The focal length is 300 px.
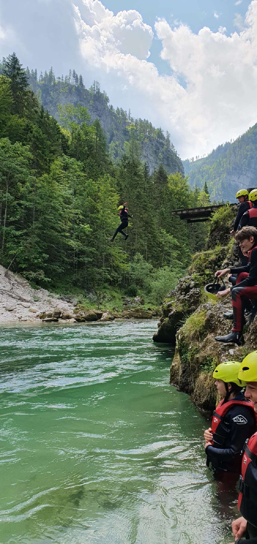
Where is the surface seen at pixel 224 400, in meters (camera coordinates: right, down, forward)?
(0.94, 1.26, 2.95)

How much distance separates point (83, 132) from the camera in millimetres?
50125

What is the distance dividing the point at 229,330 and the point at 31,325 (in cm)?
1344

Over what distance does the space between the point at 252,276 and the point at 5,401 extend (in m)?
5.02

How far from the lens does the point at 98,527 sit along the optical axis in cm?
252

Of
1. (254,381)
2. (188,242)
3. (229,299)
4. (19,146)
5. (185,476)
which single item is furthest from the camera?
(188,242)

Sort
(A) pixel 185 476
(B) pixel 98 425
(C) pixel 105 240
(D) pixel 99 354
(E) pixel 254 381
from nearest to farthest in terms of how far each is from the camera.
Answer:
(E) pixel 254 381 → (A) pixel 185 476 → (B) pixel 98 425 → (D) pixel 99 354 → (C) pixel 105 240

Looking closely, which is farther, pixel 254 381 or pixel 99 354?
pixel 99 354

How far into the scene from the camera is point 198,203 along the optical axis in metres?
67.9

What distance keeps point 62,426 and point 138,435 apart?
1.22 m

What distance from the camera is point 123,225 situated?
12.2m

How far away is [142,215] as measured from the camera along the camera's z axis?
43250 millimetres

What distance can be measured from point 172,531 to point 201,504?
49 cm

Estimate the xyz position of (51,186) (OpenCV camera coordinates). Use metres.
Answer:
(-7.27, -8.06, 28.47)

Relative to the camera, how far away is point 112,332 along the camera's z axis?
1553cm

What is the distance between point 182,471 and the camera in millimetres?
3445

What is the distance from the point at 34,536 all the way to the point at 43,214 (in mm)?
26730

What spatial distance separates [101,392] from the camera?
650 cm

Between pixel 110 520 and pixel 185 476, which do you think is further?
pixel 185 476

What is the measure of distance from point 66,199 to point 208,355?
28.6m

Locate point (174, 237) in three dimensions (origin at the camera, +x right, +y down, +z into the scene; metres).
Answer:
(7.76, -5.91, 51.03)

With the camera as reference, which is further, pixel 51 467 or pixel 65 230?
pixel 65 230

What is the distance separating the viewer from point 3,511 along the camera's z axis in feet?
9.02
